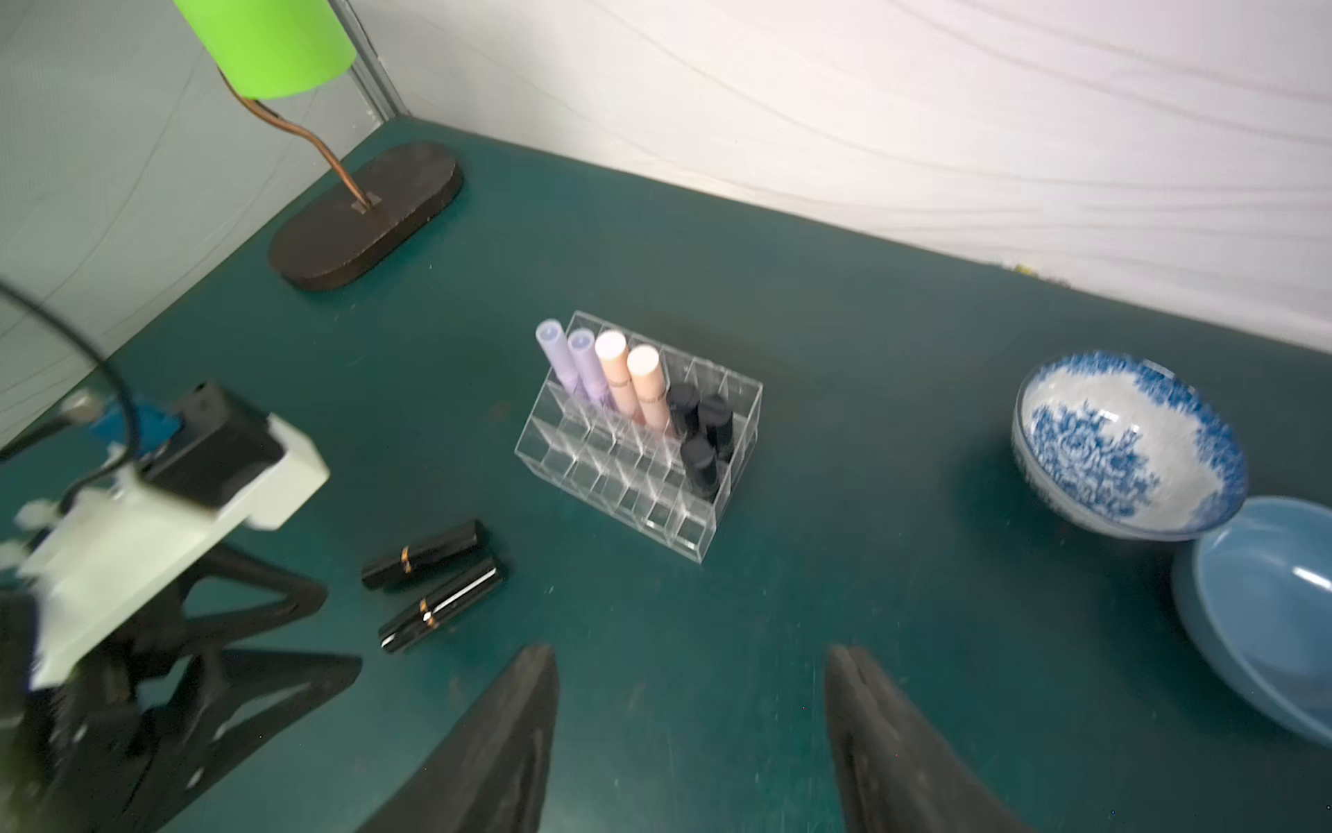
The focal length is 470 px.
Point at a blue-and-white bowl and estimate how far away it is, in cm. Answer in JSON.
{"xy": [1124, 447], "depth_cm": 30.7}
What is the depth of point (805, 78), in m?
0.403
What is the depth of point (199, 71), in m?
0.461
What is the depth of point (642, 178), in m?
0.534
